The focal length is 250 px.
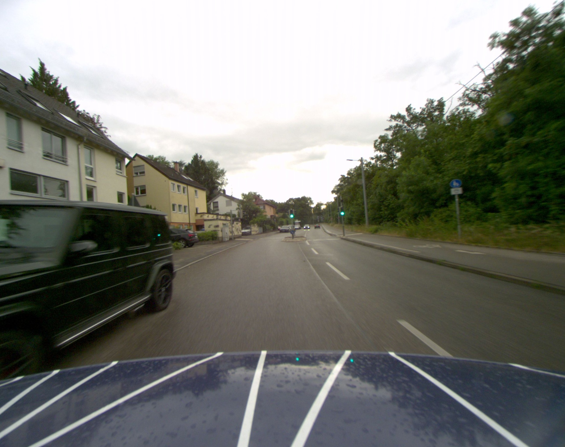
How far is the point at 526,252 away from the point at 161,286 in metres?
11.7

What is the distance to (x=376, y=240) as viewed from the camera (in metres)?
18.6

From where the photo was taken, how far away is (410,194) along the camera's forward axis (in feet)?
63.2

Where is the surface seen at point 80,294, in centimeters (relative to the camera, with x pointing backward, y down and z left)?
(-265, 80, 231)

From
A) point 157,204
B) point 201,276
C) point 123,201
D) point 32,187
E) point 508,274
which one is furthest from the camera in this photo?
point 157,204

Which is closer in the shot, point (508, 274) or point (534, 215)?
point (508, 274)

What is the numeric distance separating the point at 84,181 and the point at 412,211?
22741 mm

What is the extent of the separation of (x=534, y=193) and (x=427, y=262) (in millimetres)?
5051

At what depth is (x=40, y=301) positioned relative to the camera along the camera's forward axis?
2.20 m

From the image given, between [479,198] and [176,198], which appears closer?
[479,198]

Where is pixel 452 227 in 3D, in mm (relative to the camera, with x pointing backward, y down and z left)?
(-14647, 258, -9415)

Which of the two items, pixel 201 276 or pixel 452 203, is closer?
pixel 201 276

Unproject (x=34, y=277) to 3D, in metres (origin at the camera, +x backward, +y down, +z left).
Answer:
(-2.28, 0.53, 2.47)

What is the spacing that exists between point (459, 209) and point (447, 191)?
218 centimetres

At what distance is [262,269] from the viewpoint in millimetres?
9428

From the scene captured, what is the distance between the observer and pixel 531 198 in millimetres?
10548

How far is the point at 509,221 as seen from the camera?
11.0 metres

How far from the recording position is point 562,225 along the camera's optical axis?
9.60m

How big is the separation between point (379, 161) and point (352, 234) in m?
41.1

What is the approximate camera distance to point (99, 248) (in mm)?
3302

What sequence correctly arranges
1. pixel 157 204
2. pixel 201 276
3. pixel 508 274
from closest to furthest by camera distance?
pixel 508 274
pixel 201 276
pixel 157 204

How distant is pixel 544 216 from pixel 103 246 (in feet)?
46.1

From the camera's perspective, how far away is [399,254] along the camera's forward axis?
1136 centimetres
